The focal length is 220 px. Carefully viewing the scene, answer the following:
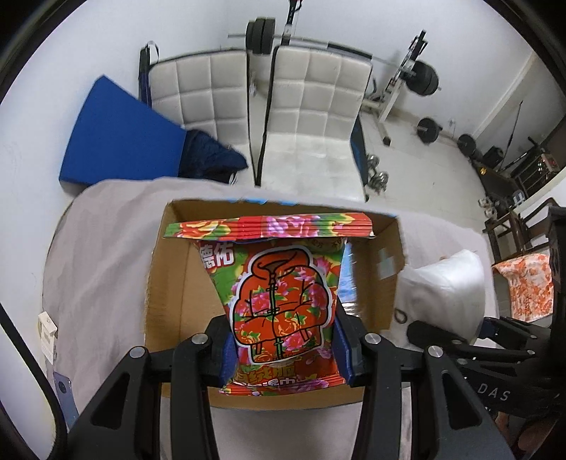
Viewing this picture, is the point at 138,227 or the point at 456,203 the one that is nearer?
the point at 138,227

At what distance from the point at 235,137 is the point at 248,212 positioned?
66.1 centimetres

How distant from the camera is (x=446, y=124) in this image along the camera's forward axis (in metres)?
1.753

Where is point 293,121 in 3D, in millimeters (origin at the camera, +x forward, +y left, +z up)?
(844, -36, 503)

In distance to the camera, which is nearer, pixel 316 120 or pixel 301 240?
pixel 301 240

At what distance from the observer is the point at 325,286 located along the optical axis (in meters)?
0.093

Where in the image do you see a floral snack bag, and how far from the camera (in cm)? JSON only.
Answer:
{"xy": [279, 301], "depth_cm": 9.2}

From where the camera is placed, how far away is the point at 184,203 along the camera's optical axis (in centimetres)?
27.0

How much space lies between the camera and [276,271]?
0.091 meters

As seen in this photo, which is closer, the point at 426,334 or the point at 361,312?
the point at 426,334

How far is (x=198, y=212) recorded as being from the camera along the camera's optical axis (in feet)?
0.953

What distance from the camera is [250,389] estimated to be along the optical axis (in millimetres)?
94

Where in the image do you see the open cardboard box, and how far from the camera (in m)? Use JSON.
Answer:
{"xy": [166, 283], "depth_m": 0.258}

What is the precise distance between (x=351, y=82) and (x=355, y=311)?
823 millimetres

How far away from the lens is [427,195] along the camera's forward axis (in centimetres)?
145.0

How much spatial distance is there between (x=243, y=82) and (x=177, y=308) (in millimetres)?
733

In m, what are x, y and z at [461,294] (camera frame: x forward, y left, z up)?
(0.108, -0.121, -0.039)

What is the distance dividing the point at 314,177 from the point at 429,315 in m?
0.757

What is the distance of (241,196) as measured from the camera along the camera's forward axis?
397 millimetres
